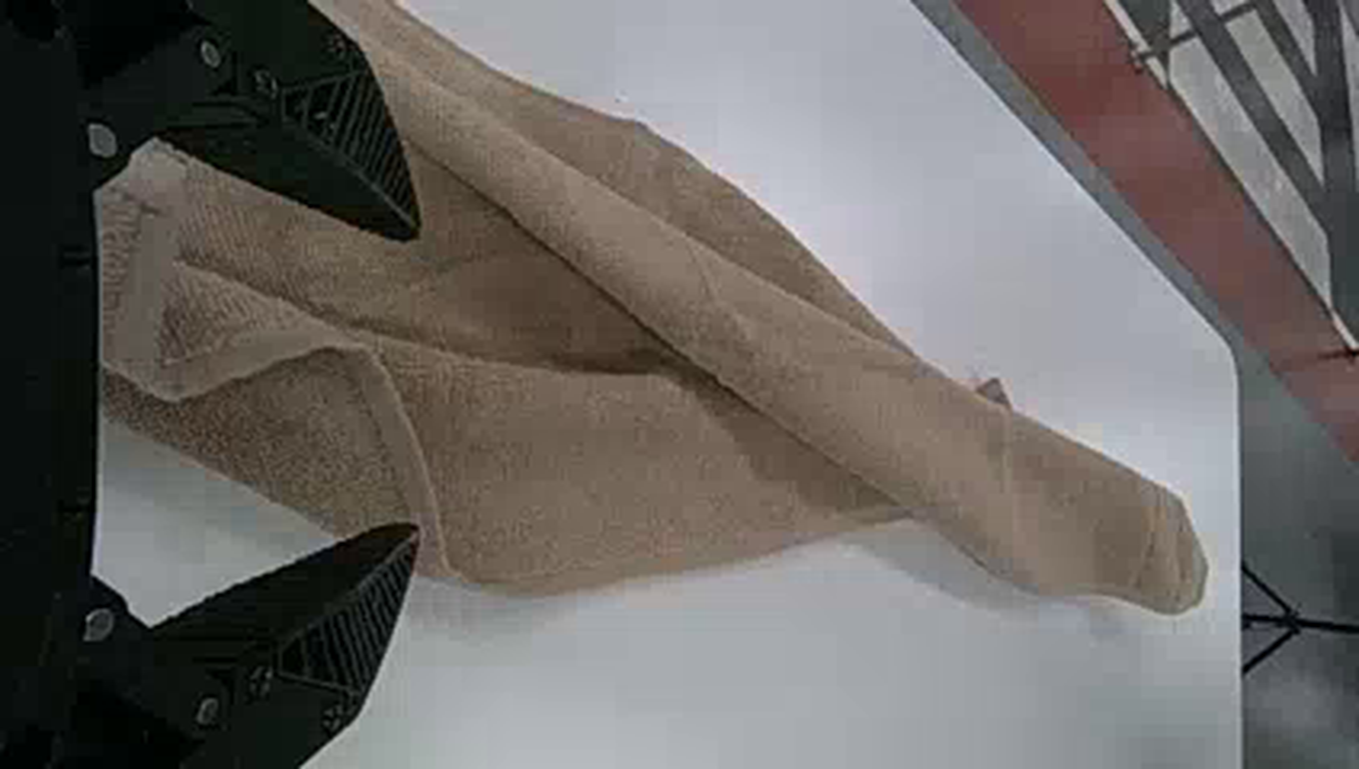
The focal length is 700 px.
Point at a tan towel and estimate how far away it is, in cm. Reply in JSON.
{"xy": [588, 382], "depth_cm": 27.2}
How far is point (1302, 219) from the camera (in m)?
4.15
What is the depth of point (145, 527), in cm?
20.9
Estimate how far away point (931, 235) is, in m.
0.46
